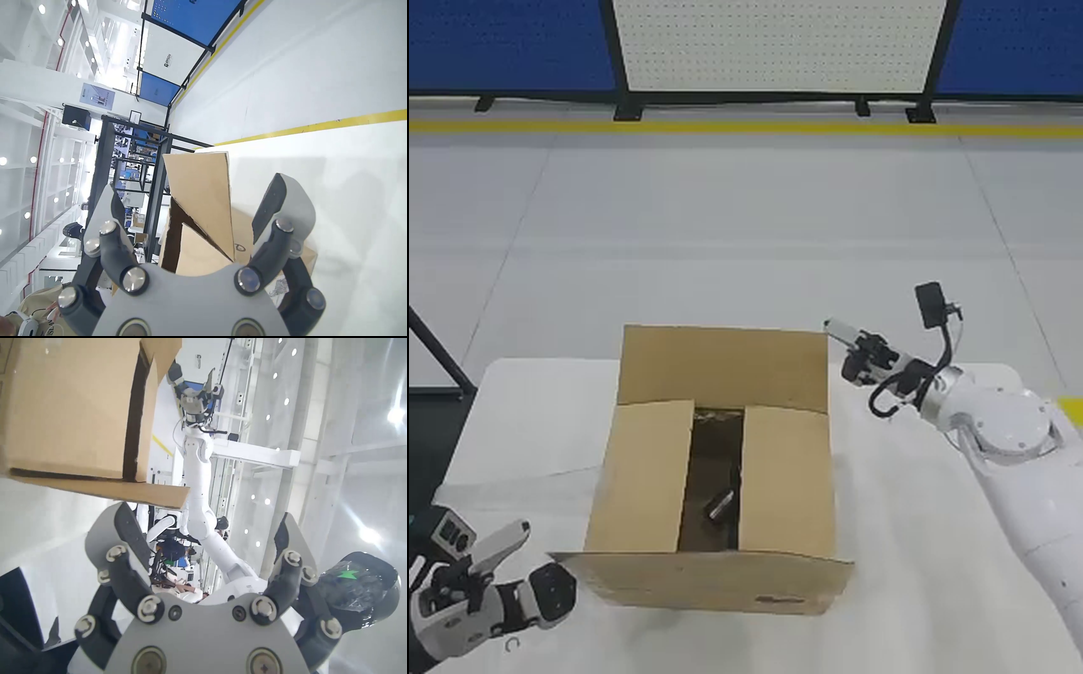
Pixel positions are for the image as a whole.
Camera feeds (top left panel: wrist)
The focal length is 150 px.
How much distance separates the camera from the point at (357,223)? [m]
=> Around 0.185m
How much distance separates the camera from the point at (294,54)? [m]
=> Around 1.041m
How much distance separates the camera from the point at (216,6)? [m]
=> Around 1.745m
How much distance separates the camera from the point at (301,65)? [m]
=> Around 0.980m
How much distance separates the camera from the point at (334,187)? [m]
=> Around 0.216m
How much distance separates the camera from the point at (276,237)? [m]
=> Around 0.067m
